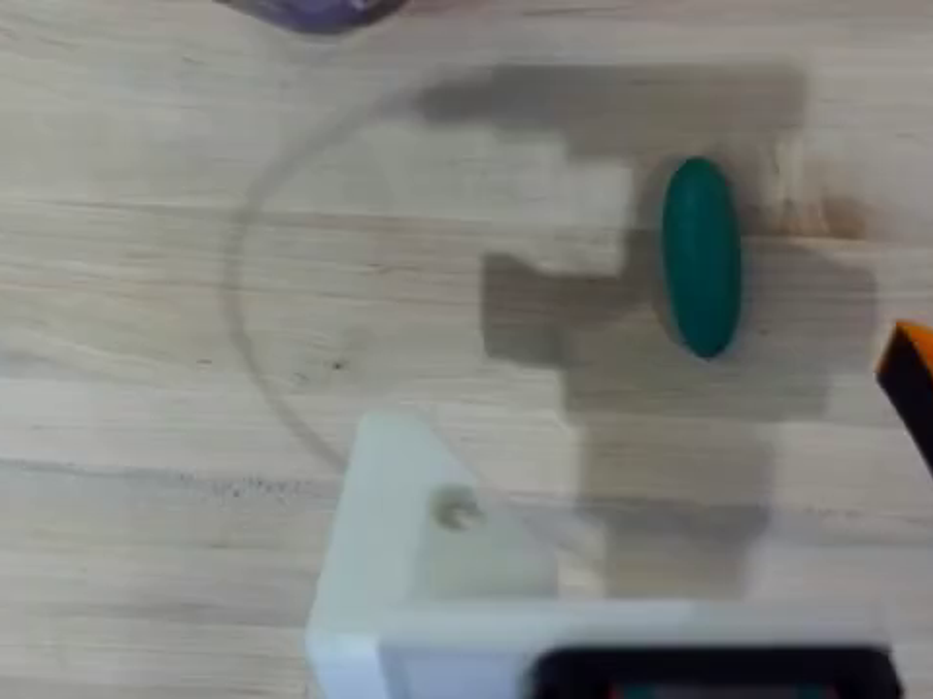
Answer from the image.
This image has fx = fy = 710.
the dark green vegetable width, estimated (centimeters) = 3.3
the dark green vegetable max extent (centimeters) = 8.8
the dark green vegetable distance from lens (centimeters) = 30.4
